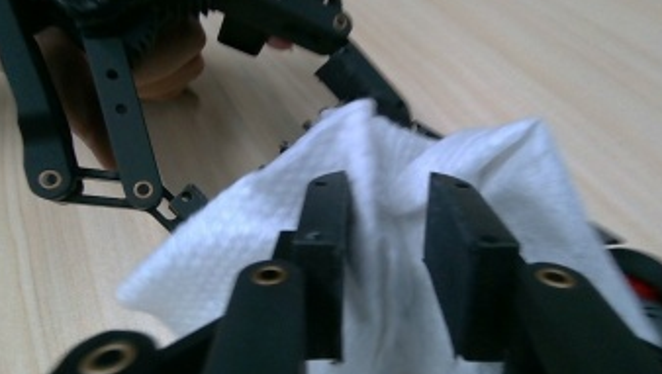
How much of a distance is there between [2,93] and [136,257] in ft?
0.507

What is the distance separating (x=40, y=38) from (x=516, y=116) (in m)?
0.180

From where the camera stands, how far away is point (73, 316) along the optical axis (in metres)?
0.160

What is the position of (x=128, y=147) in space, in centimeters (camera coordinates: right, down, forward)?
(-5.8, -1.1, 12.3)

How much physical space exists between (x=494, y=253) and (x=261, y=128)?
0.154 meters

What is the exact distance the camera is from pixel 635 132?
0.571 ft

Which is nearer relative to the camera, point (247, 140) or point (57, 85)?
point (57, 85)

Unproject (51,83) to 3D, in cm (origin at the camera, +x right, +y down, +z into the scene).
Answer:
(-7.7, -2.9, 11.8)

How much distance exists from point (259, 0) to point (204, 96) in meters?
0.096

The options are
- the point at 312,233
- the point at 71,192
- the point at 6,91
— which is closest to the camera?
the point at 312,233

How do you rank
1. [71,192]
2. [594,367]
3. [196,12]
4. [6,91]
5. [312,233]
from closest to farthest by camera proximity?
[594,367] → [312,233] → [71,192] → [196,12] → [6,91]

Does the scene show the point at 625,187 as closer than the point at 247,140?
Yes

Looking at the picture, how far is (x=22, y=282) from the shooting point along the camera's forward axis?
17.1 cm

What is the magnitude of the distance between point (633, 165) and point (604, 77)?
0.052 metres

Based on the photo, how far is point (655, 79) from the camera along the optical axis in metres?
0.189

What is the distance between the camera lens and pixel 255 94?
0.217 metres

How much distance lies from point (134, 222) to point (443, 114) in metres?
0.143

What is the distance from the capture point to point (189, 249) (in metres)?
0.094

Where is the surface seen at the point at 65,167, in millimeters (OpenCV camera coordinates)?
(-71, -5, 115)

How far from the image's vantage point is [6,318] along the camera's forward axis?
16.3 centimetres

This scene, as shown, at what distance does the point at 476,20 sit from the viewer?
0.756 feet

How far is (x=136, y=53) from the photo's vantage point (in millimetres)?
130

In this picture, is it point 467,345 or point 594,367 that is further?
point 467,345
